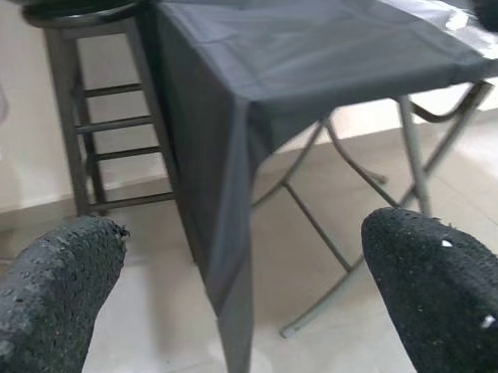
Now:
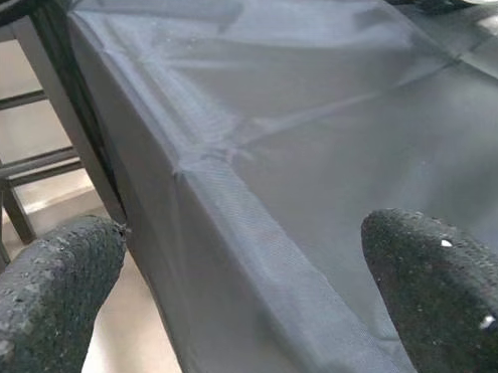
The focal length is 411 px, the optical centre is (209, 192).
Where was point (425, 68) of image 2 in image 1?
[341, 19]
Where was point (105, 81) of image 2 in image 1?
[172, 33]
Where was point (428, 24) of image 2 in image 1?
[357, 4]
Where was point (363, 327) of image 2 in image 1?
[254, 77]
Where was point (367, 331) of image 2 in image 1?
[255, 78]
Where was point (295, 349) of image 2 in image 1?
[225, 83]
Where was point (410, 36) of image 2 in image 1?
[343, 8]
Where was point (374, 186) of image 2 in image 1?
[285, 50]
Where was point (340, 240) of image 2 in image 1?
[259, 61]
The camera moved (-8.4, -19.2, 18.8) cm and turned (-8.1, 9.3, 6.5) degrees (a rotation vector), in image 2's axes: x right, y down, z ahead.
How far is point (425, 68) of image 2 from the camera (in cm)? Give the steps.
Same point in image 1: (341, 19)
Lens distortion: small
Corrected for the turn = (341, 19) rotated by (8.1, -9.3, -6.5) degrees = (253, -57)
Parallax in x = 253 - 425 = -172 px
Pixels from centre = 253 - 209 = 44 px
Depth = (focal length × move right - pixels from centre × move ahead) / parallax = (411 × (-8.4) - 44 × 18.8) / (-172) = (-3452.4 - 827.2) / (-172) = -4279.6 / (-172) = 24.9 cm
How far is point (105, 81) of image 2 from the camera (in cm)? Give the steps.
Same point in image 1: (172, 33)
Lens distortion: small
Corrected for the turn = (172, 33) rotated by (8.1, -9.3, -6.5) degrees = (75, -35)
Parallax in y = -35 - 81 = -116 px
Pixels from centre = -35 - 192 = -227 px
Depth = (focal length × move down - pixels from centre × move ahead) / parallax = (411 × (-19.2) - (-227) × 18.8) / (-116) = (-7891.2 - (-4267.6)) / (-116) = -3623.6 / (-116) = 31.2 cm
